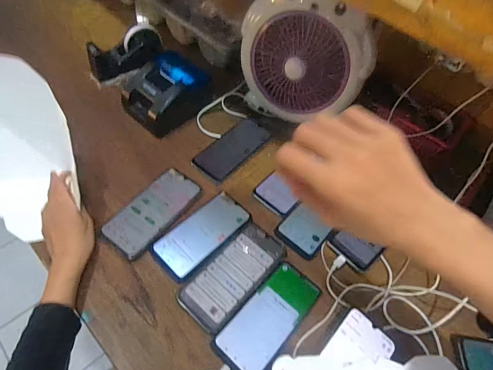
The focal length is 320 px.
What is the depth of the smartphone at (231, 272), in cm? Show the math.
Edges: (269, 234), (193, 318)
Real span across the line of sight ≈ 17.0 cm
Span in pixels = sqrt((269 - 193)^2 + (318 - 234)^2) = 113 px
Distance = focal length * real span / span in pixels = 320 * 17.0 / 113 = 48.1 cm
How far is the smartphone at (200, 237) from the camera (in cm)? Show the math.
Edges: (164, 266), (234, 201)
Real span across the line of sight ≈ 15.6 cm
Span in pixels = sqrt((234 - 164)^2 + (266 - 201)^2) = 96 px
Distance = focal length * real span / span in pixels = 320 * 15.6 / 96 = 52.0 cm
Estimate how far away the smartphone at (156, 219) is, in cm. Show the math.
Edges: (115, 246), (190, 179)
Real span across the line of sight ≈ 16.8 cm
Span in pixels = sqrt((190 - 115)^2 + (246 - 179)^2) = 101 px
Distance = focal length * real span / span in pixels = 320 * 16.8 / 101 = 53.2 cm
